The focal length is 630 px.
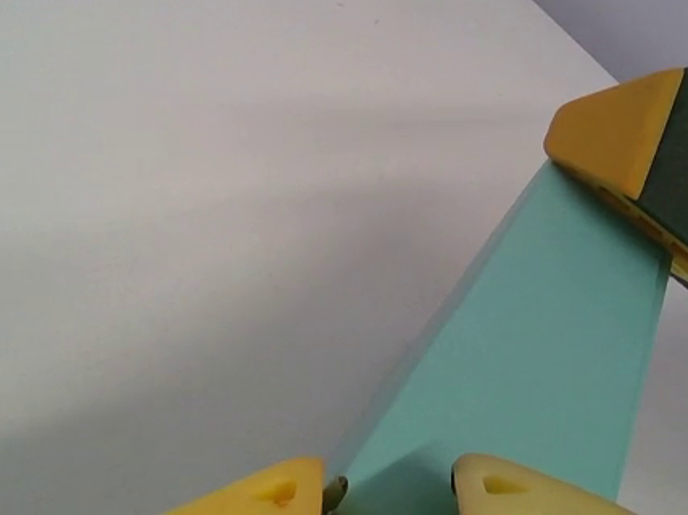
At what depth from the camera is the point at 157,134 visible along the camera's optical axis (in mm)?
250

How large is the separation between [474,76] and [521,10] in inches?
6.60

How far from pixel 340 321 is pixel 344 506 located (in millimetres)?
152

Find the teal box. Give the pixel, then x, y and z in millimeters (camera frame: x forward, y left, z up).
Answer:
[548,338], at (118, -39, -15)

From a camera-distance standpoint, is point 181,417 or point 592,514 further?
point 181,417

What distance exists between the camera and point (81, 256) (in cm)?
20.1

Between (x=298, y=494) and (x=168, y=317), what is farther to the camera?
(x=168, y=317)

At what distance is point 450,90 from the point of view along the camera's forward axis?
1.235 feet

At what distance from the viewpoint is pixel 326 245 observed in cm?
24.9

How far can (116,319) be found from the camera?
0.631 feet

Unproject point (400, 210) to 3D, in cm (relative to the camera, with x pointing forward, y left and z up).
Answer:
(28.3, -2.6, 2.1)

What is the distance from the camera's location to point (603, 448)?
0.350 feet

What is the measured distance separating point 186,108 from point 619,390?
0.686 ft

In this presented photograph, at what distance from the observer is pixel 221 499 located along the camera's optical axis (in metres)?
0.08

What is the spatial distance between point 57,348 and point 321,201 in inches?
4.74

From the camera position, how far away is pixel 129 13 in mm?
292

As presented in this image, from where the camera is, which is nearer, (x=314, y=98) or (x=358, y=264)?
(x=358, y=264)

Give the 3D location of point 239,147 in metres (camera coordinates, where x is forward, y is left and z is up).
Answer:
(0.265, 0.043, 0.046)
